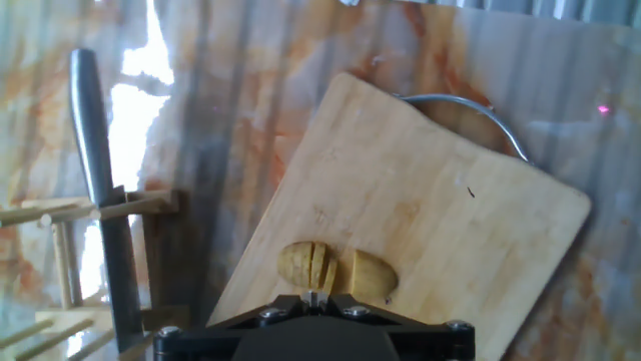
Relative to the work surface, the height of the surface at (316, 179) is 17 millimetres.
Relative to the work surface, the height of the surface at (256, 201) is 0 millimetres.
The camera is 403 millimetres above the work surface.
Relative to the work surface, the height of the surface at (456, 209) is 18 millimetres.
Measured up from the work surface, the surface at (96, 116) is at 92 millimetres.
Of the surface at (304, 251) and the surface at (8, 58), the surface at (304, 251) is higher.
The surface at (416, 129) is 17 millimetres above the work surface.
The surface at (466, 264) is 18 millimetres above the work surface.
